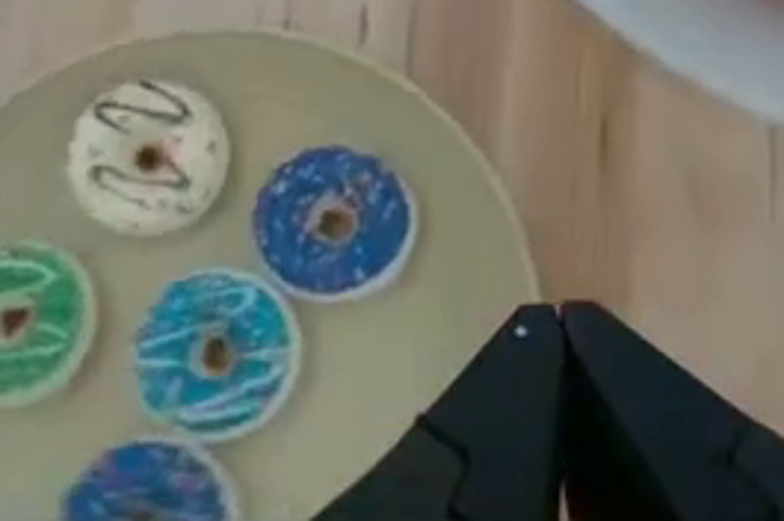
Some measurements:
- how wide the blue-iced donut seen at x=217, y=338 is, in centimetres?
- 5 cm
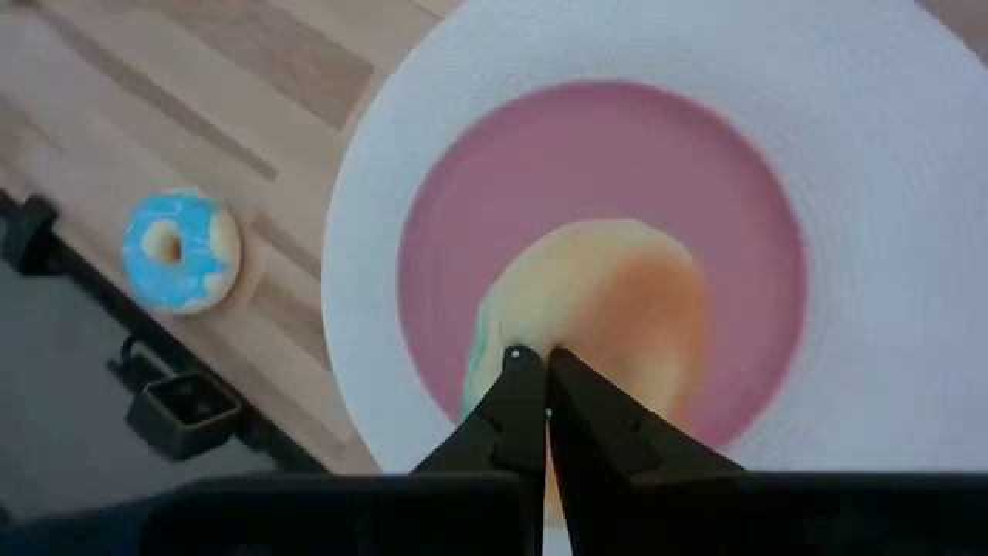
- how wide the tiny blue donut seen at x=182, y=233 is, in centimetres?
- 8 cm
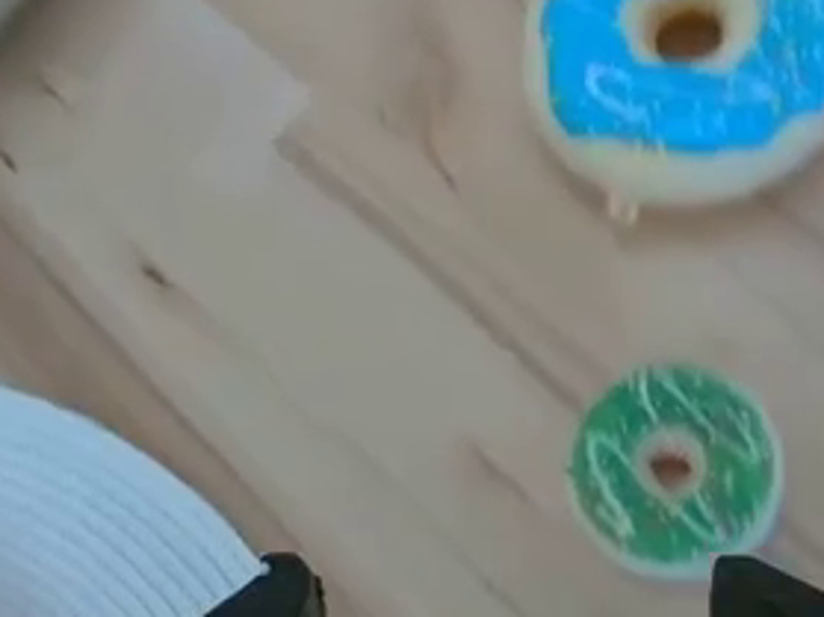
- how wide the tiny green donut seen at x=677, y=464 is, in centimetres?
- 5 cm
